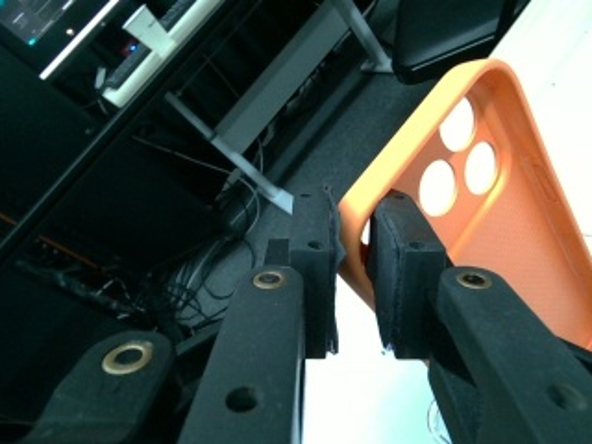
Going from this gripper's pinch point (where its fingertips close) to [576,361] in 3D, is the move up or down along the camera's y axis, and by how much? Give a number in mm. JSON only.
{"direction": "down", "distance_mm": 17}

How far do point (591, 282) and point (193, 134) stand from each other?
169.8 cm

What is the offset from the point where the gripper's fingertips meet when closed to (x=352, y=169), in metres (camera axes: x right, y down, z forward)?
(0.191, -0.196, 1.357)

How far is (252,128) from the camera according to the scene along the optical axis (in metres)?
1.580

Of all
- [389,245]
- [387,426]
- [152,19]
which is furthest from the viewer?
[152,19]

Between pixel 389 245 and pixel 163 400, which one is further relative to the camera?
pixel 389 245

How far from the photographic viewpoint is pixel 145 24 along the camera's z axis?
100.5 centimetres

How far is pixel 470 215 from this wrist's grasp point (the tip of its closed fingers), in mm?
46

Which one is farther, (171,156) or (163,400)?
(171,156)

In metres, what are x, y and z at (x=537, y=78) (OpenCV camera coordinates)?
(0.211, -0.125, 0.334)

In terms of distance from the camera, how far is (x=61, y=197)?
2.624 ft

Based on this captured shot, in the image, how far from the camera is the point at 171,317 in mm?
1622

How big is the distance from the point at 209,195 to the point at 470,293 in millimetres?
1879

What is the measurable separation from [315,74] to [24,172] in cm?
139.3

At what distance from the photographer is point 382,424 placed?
0.782 ft

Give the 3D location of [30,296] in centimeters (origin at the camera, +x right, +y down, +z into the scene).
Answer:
(-74.0, 21.0, 117.1)

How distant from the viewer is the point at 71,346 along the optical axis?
1226 millimetres

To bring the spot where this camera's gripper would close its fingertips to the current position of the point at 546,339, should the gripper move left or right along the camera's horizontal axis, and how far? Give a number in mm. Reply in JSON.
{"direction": "right", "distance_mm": 19}

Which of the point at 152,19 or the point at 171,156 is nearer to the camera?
the point at 152,19

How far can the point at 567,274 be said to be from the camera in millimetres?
160

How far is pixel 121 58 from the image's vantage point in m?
1.321

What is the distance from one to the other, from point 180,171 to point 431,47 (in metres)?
1.199

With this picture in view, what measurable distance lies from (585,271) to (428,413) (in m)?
0.119

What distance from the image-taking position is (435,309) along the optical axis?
0.249ft

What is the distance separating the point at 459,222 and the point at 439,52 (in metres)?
0.804

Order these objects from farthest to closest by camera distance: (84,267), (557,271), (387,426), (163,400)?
(84,267), (387,426), (557,271), (163,400)

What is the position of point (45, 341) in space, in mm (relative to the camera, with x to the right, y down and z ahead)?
(-708, 338, 1184)
